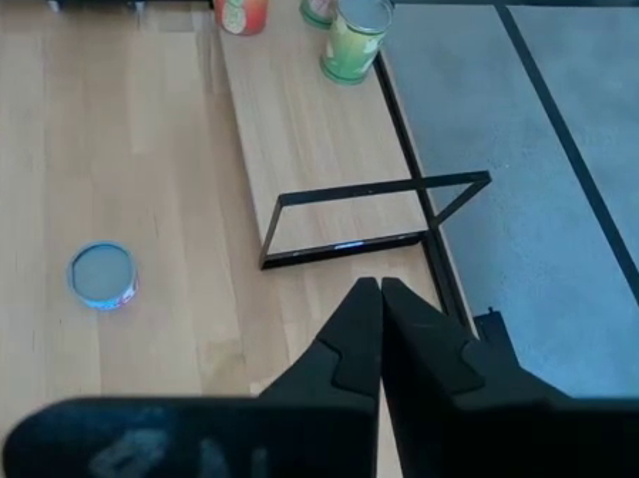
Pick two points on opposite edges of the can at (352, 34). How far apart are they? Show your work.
Real size ≈ 5.9 cm
Endpoints: (330, 28), (378, 42)
Size in the image = sqrt((378 - 330)^2 + (42 - 28)^2) = 50 px
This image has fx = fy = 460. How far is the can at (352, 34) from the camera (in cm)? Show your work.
Distance = focal length * real size / size in the image = 460 * 5.9 / 50 = 54.3 cm
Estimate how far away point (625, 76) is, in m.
2.19
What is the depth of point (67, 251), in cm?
49.3
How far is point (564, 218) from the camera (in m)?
1.75
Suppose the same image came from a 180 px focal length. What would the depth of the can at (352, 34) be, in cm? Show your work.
Distance = focal length * real size / size in the image = 180 * 5.9 / 50 = 21.2 cm
